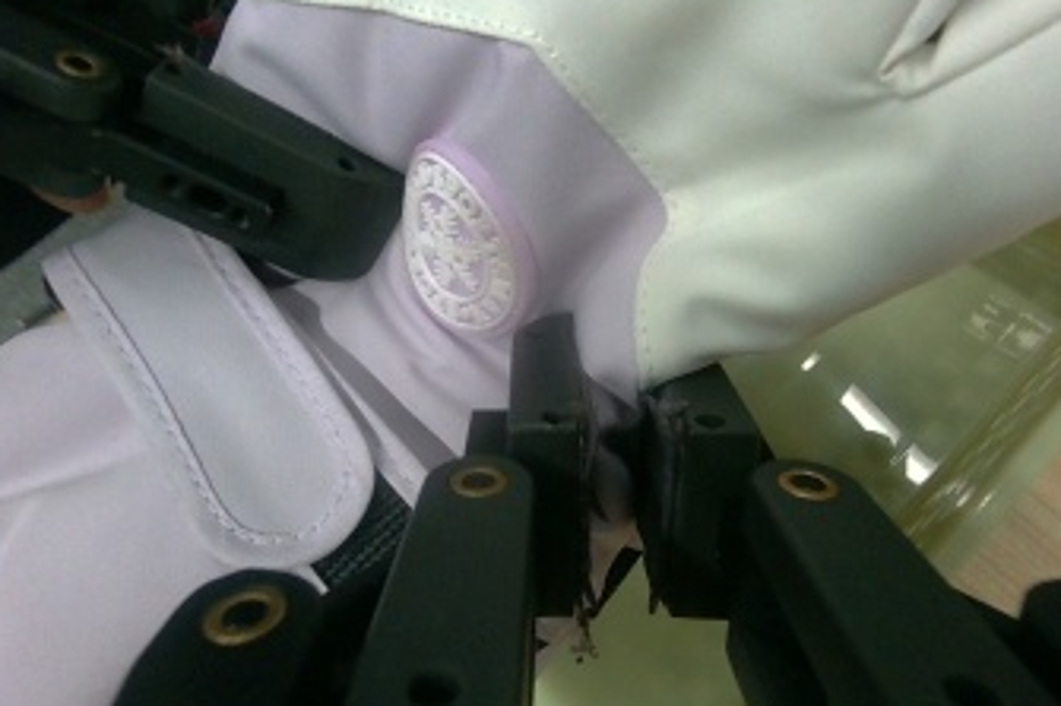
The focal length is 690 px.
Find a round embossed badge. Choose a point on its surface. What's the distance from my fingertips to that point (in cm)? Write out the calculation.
Where the fingertips would meet: at (588, 384), depth ~ 11.2 cm
Round embossed badge: at (467, 251), depth ~ 9.0 cm
Ahead = object depth - fingertip depth = 9.0 - 11.2 = -2.2 cm
Right of the fingertips ~ -1.8 cm
Down from the fingertips ~ -1.9 cm
Straight-line distance = sqrt(ahead**2 + right**2 + down**2) = sqrt((-2.2)**2 + (-1.8)**2 + (-1.9)**2) = 3.4 cm
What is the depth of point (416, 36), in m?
0.085
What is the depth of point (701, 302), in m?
0.082
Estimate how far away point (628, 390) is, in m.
0.089
